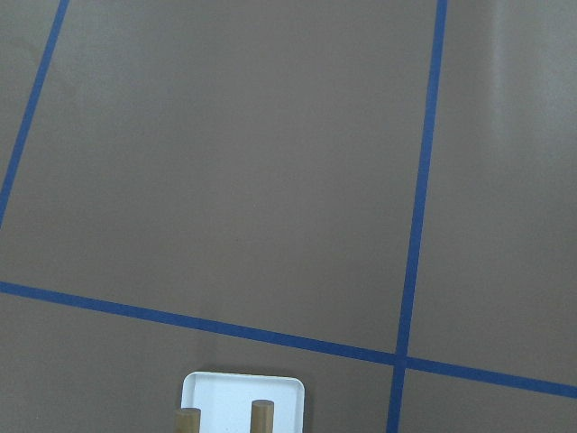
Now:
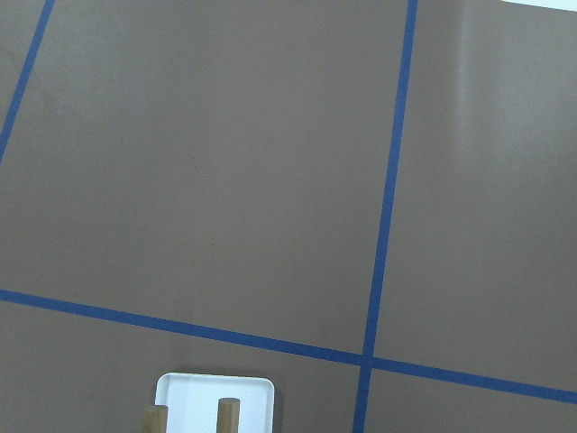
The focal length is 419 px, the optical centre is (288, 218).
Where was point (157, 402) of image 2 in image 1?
[184, 402]
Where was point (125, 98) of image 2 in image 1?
[146, 89]
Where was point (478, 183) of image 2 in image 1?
[515, 174]
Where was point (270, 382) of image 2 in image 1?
[300, 381]
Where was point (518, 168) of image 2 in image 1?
[558, 158]
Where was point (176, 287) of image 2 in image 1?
[201, 284]
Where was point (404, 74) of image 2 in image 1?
[436, 60]
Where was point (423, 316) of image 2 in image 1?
[458, 313]
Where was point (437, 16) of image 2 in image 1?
out of view
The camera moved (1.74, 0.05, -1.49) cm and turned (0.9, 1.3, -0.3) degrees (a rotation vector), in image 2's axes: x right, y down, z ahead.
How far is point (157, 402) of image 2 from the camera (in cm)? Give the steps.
In image 1: (184, 402)
Lens distortion: small
Without the rotation = (184, 402) rotated by (-0.9, -1.3, 0.3) degrees = (172, 410)
Parallax in x = 172 − 157 = 15 px
Pixels from centre = 172 − 288 = -116 px
Depth = (focal length × move right − pixels from centre × move ahead) ÷ parallax = (419 × 1.74 − (-116) × (-1.49)) ÷ 15 = (729.06 − 172.84) ÷ 15 = 556.22 ÷ 15 = 37.1 cm
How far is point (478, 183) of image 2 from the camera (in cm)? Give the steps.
In image 1: (515, 174)
Lens distortion: small
Without the rotation = (515, 174) rotated by (-0.9, -1.3, 0.3) degrees = (503, 182)
Parallax in x = 503 − 478 = 25 px
Pixels from centre = 503 − 288 = 215 px
Depth = (focal length × move right − pixels from centre × move ahead) ÷ parallax = (419 × 1.74 − 215 × (-1.49)) ÷ 25 = (729.06 − (-320.35)) ÷ 25 = 1049.41 ÷ 25 = 42.0 cm
